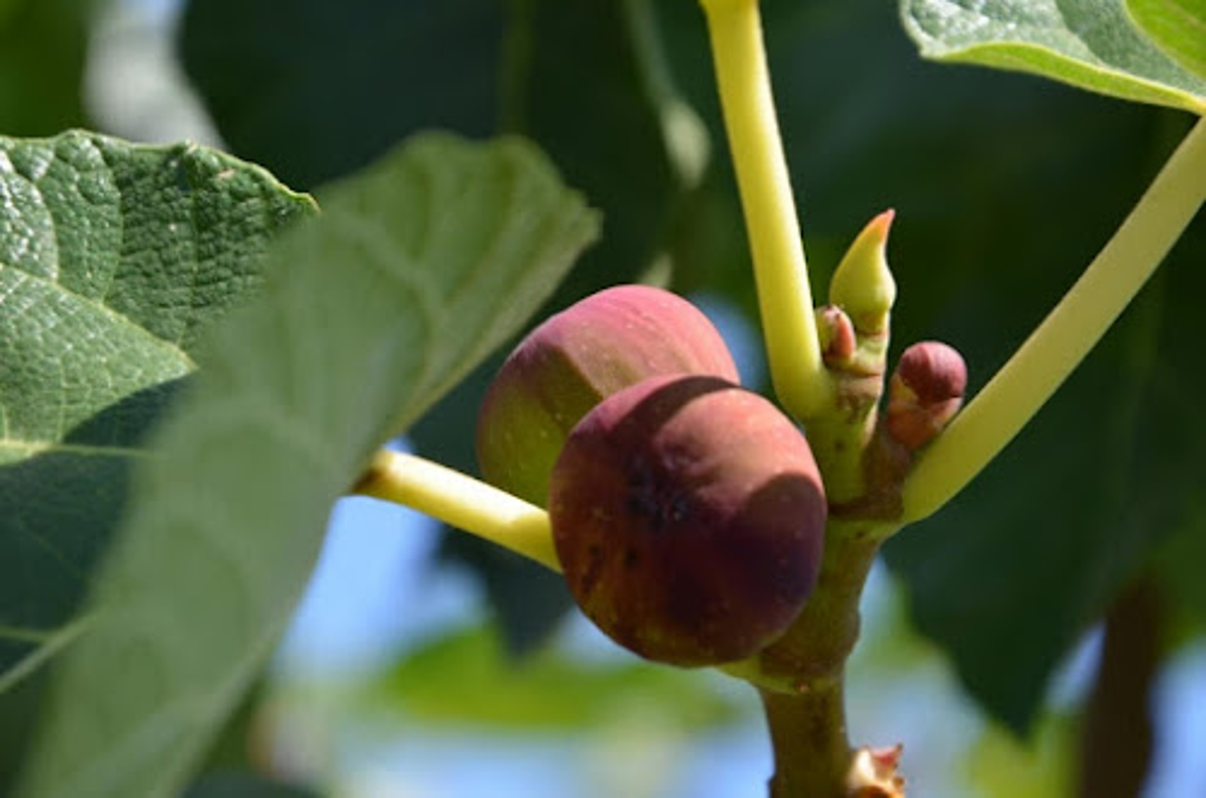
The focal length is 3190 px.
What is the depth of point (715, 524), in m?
0.437
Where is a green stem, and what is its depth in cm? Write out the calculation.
Pixel: (461, 502)
Edges: (370, 464), (555, 550)
Apparent size = sqrt((555 - 370)^2 + (550 - 464)^2) = 204 px
Real size ≈ 3.0 cm
Depth = focal length * real size / apparent size = 3190 * 3.0 / 204 = 46.9 cm
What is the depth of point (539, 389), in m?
0.473
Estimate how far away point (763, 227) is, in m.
0.466
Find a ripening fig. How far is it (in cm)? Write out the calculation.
Pixel: (688, 519)
Edges: (642, 382), (734, 659)
Apparent size = sqrt((734 - 642)^2 + (659 - 382)^2) = 292 px
Real size ≈ 4.0 cm
Depth = focal length * real size / apparent size = 3190 * 4.0 / 292 = 43.7 cm
